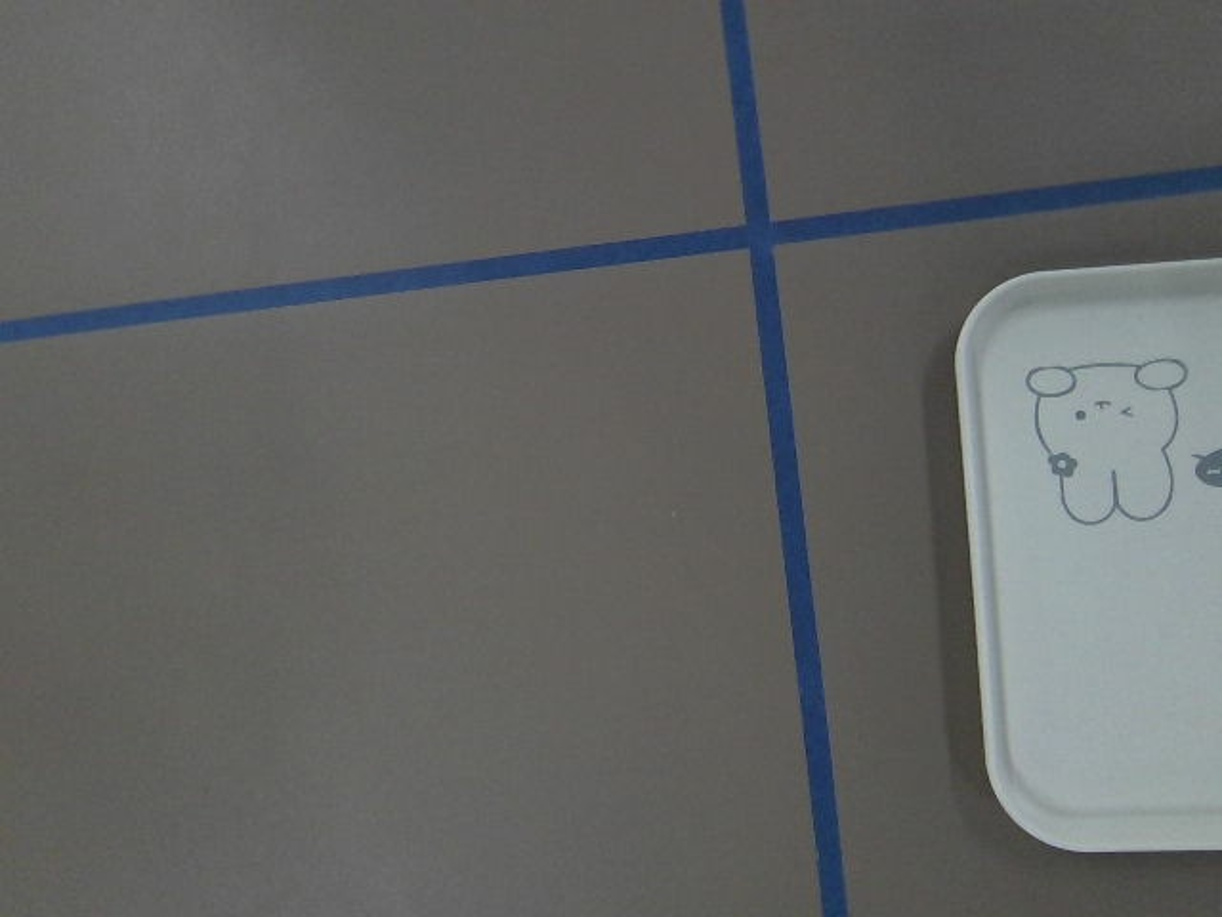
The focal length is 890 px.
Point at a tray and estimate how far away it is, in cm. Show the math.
Position in the image: (1089, 371)
Edge pixels: (1089, 270), (1089, 849)
Size in pixels = 849 - 270 = 579 px
Actual size ≈ 22.2 cm
Depth = focal length × actual size / size in pixels = 890 × 22.2 / 579 = 34.1 cm
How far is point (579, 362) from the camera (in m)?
0.374
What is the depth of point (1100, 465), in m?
0.347
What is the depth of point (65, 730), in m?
0.392
